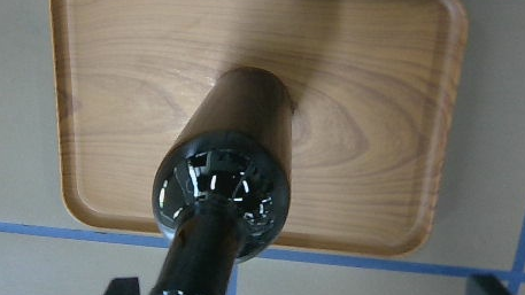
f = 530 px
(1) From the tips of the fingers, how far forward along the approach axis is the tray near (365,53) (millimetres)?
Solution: about 254 mm
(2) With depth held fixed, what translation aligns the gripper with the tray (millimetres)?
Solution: right 67 mm and up 64 mm
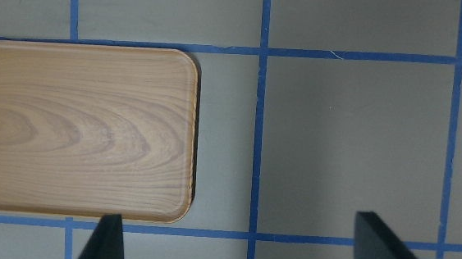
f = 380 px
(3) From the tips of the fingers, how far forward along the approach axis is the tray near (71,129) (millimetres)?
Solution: about 335 mm
